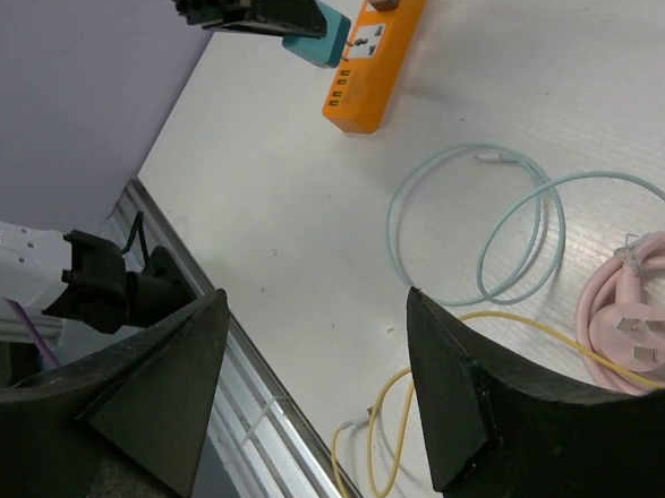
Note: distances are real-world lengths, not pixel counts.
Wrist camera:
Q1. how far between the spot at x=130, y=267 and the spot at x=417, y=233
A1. 18.5 inches

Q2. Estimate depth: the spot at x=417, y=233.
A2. 14.2 inches

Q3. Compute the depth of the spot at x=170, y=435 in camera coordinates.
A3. 3.9 inches

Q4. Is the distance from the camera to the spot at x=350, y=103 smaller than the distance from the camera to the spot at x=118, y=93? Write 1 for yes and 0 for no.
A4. 1

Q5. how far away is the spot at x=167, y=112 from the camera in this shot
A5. 28.3 inches

